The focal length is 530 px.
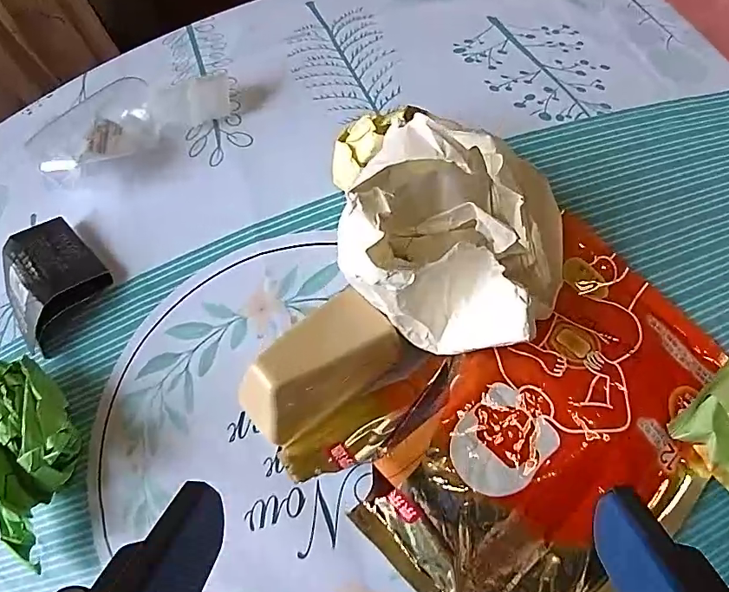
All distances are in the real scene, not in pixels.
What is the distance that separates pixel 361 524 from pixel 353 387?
0.05 meters

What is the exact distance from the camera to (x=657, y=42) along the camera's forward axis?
285 mm

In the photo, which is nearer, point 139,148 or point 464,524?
point 464,524

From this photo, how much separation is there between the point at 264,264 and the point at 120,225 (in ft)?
0.31

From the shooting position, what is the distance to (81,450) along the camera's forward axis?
21.5cm

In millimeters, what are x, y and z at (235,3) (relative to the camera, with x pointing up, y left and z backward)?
(574, 258, -910)

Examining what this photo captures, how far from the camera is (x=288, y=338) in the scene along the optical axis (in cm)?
17.6

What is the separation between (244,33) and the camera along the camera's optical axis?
331 mm

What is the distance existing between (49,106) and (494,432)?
0.39 metres

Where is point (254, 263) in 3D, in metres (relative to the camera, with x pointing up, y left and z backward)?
(0.015, 0.051, -0.243)

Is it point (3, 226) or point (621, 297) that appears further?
point (3, 226)

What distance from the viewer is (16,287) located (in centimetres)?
23.4

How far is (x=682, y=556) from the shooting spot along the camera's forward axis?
0.07 metres

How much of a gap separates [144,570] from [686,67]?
1.197ft

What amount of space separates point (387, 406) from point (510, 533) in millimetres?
63

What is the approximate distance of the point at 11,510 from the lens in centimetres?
16.5

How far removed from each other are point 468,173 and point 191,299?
0.15 m

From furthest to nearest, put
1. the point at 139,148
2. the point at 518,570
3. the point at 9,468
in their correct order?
the point at 139,148
the point at 9,468
the point at 518,570

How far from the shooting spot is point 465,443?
173 millimetres

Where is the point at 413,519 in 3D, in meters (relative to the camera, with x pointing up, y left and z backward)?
(-0.074, -0.016, -0.167)

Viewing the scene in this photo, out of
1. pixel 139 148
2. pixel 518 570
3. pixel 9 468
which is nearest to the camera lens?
pixel 518 570

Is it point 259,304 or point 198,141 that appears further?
point 198,141

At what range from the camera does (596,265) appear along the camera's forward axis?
0.20 m
